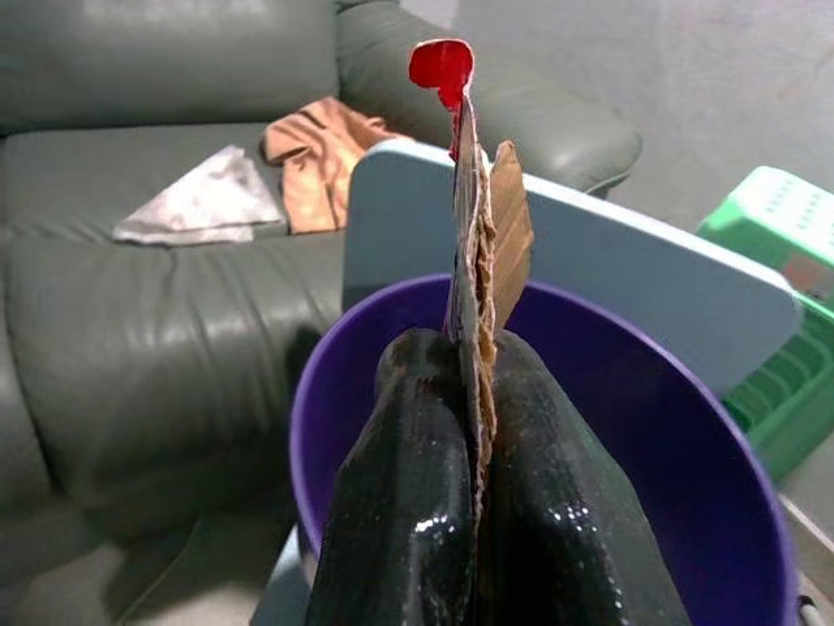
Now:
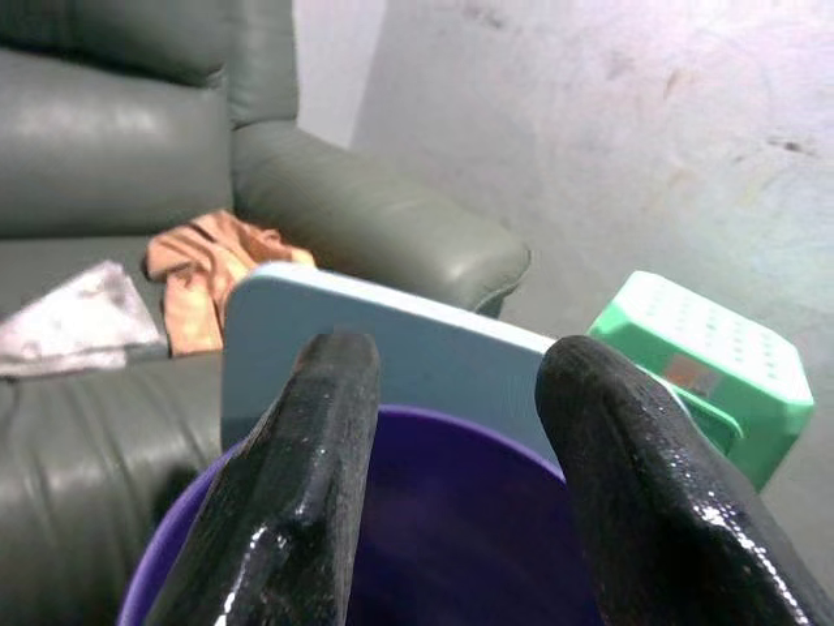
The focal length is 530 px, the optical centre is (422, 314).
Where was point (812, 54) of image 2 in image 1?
out of view
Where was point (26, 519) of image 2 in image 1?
[192, 357]
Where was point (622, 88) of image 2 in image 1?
out of view
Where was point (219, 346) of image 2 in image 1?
[332, 226]
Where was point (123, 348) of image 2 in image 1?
[250, 225]
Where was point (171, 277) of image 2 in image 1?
[287, 161]
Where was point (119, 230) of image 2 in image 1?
[237, 116]
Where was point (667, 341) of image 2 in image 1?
[786, 238]
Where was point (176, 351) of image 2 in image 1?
[295, 229]
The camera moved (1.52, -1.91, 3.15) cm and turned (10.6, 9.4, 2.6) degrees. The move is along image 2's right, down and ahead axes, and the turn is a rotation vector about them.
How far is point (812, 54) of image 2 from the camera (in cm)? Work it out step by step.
Same point in image 1: out of view, so can't triangulate
Estimated depth ≈ 80.4 cm
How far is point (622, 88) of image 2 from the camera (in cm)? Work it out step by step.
Same point in image 1: out of view, so can't triangulate
Estimated depth ≈ 98.9 cm
